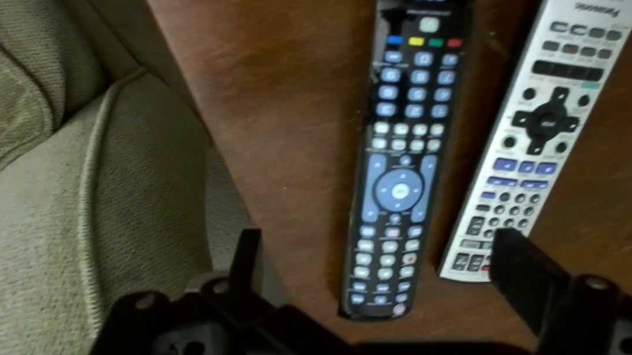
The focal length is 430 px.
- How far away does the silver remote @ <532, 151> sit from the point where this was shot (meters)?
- 0.255 m
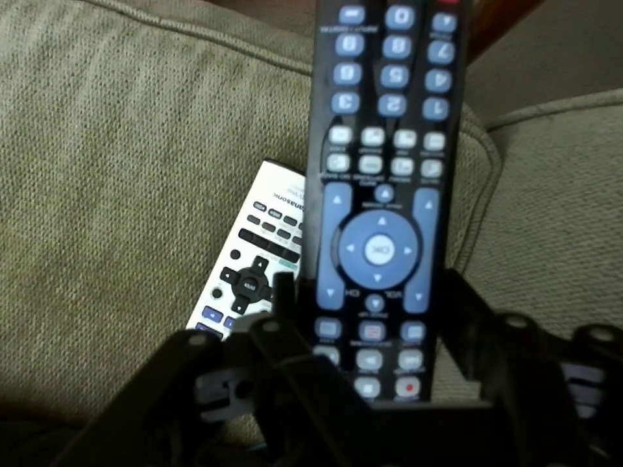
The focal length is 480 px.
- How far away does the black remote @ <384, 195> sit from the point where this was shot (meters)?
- 0.151 m
